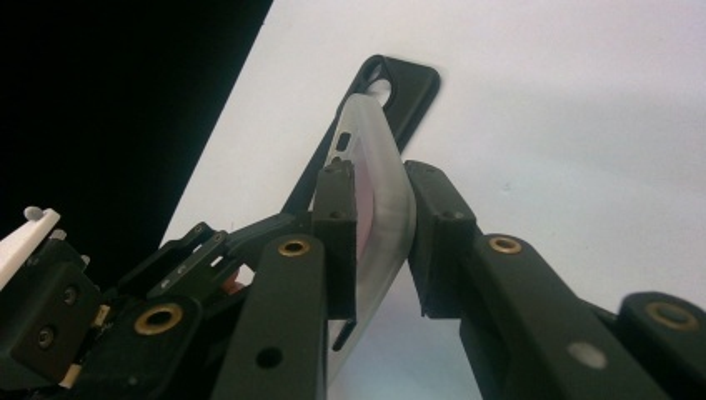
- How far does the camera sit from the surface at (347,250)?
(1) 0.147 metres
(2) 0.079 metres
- (2)
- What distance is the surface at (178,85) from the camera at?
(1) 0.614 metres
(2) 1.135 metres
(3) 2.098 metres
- (1)
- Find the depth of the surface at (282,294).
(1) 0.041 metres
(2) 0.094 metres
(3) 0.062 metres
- (3)
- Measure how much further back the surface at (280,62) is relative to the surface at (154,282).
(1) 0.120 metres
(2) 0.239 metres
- (2)
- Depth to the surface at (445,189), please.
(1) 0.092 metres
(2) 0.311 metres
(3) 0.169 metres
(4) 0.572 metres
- (1)
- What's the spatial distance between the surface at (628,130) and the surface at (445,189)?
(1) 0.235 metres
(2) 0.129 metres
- (2)
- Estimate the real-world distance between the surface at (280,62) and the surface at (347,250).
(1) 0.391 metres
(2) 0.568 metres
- (1)
